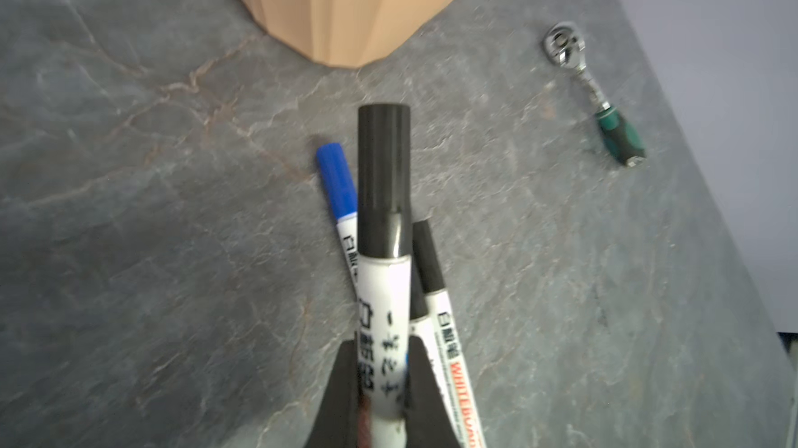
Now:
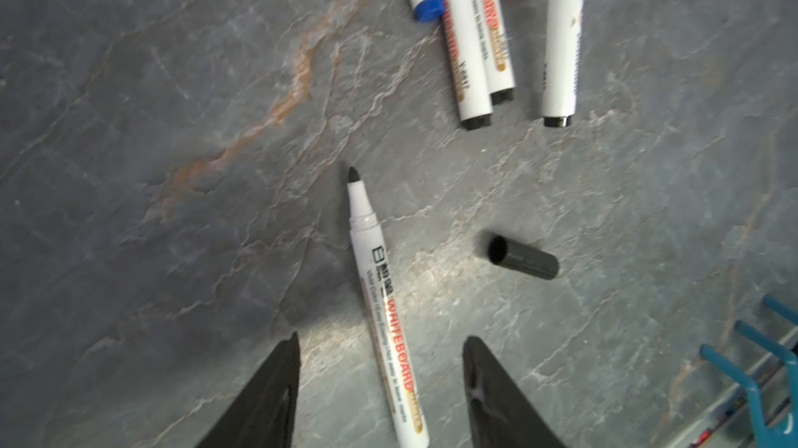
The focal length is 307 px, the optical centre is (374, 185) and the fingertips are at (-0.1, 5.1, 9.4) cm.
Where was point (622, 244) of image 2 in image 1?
out of view
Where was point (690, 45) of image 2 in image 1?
[616, 368]
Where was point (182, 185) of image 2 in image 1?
out of view
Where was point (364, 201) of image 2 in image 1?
out of view
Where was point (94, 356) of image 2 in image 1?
out of view
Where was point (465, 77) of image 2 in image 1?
out of view
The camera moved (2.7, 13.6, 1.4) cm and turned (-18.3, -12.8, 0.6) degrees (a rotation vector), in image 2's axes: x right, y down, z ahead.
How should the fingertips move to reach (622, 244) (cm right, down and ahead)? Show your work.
In image 1: out of view, so can't triangulate
Estimated depth ≈ 18.0 cm
Right of the camera ≈ 14.6 cm
Down from the camera ≈ 3.3 cm
Offset = (right, down, depth) - fingertips = (14.6, 3.3, 18.0) - (-0.1, 5.1, 9.4) = (14.7, -1.8, 8.6) cm
Between the fingers? no
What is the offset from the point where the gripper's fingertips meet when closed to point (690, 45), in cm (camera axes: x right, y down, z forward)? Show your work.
In image 1: (616, 368)
Lens distortion: small, but non-square pixels can throw off triangulation
Estimated depth ≈ 19.2 cm
Right of the camera ≈ 19.9 cm
Down from the camera ≈ -8.2 cm
Offset = (right, down, depth) - fingertips = (19.9, -8.2, 19.2) - (-0.1, 5.1, 9.4) = (20.0, -13.3, 9.8) cm
Between the fingers? no
